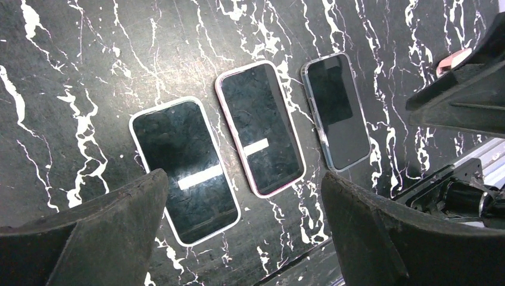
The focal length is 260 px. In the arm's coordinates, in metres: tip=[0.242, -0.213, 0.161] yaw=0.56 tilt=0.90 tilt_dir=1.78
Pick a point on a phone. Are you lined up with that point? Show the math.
Phone: at (174, 140)
Going straight down, the gripper lands at: (195, 157)
Offset right in the picture: about -0.022 m
Offset up in the picture: about 0.018 m
Picture right, in the arm's axes = (cos(yaw), sin(yaw)) = (cos(0.56), sin(0.56)) = (0.847, 0.531)
Picture up, in the arm's axes = (-sin(yaw), cos(yaw)) = (-0.531, 0.847)
Move = offset right * picture right + offset up * picture up = -0.022 * (0.847, 0.531) + 0.018 * (-0.531, 0.847) = (-0.028, 0.004) m
New position = tip + move = (0.242, -0.213) + (-0.028, 0.004) = (0.214, -0.209) m
Length of the move = sqrt((-0.028)^2 + 0.004^2) = 0.028 m
Lined up (within 0.02 m)? 0.028 >= 0.02, so no
